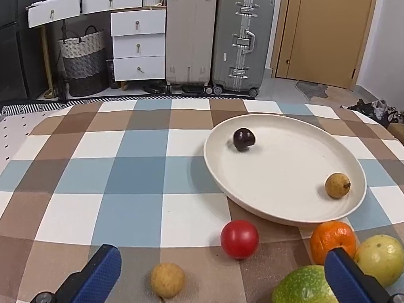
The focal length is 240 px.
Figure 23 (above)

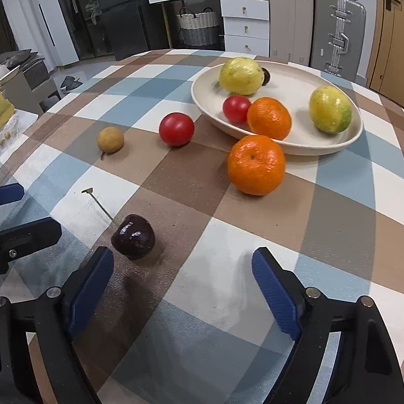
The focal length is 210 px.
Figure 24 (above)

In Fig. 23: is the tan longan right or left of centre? right
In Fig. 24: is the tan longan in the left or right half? left
